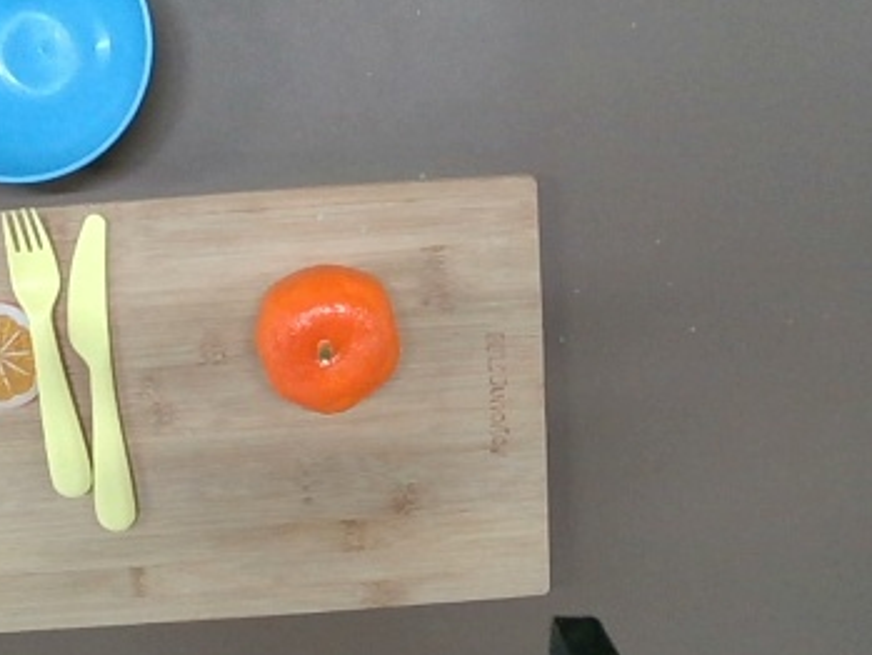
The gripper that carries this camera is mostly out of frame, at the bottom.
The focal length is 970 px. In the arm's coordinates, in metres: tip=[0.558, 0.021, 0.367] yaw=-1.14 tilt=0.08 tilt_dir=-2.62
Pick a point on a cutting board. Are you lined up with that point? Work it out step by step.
Cutting board: pixel (406, 498)
Where the gripper would land: (302, 290)
Error right in the image ~ 0.053 m
Error up in the image ~ -0.127 m
Image right, in the arm's axes = (cos(yaw), sin(yaw)) = (cos(-1.14), sin(-1.14)) = (0.418, -0.909)
Image up, in the arm's axes = (-sin(yaw), cos(yaw)) = (0.909, 0.418)
Move = error right * image right + error up * image up = 0.053 * (0.418, -0.909) + (-0.127) * (0.909, 0.418) = (-0.093, -0.101) m
Goal = tip + move = (0.558, 0.021) + (-0.093, -0.101) = (0.465, -0.080) m
Length of the move = sqrt((-0.093)**2 + (-0.101)**2) = 0.137 m
Lined up (within 0.02 m)? 0.137 >= 0.02, so no
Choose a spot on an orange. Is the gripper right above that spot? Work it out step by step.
Orange: pixel (328, 326)
Where the gripper would land: (302, 290)
Error right in the image ~ 0.013 m
Error up in the image ~ -0.015 m
Image right, in the arm's axes = (cos(yaw), sin(yaw)) = (cos(-1.14), sin(-1.14)) = (0.418, -0.909)
Image up, in the arm's axes = (-sin(yaw), cos(yaw)) = (0.909, 0.418)
Move = error right * image right + error up * image up = 0.013 * (0.418, -0.909) + (-0.015) * (0.909, 0.418) = (-0.008, -0.018) m
Goal = tip + move = (0.558, 0.021) + (-0.008, -0.018) = (0.550, 0.003) m
Length of the move = sqrt((-0.008)**2 + (-0.018)**2) = 0.01970 m
Lined up (within 0.02 m)? 0.01970 < 0.02, so yes
